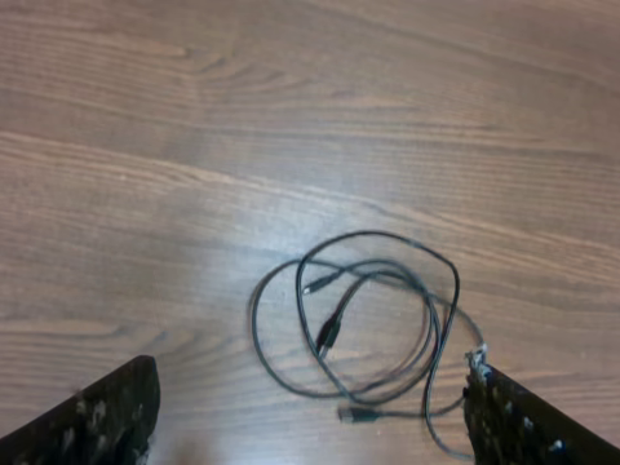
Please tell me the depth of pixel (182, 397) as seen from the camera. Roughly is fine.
16in
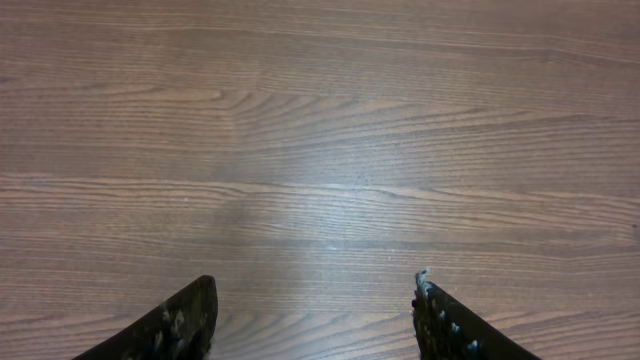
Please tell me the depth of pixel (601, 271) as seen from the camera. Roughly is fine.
18in
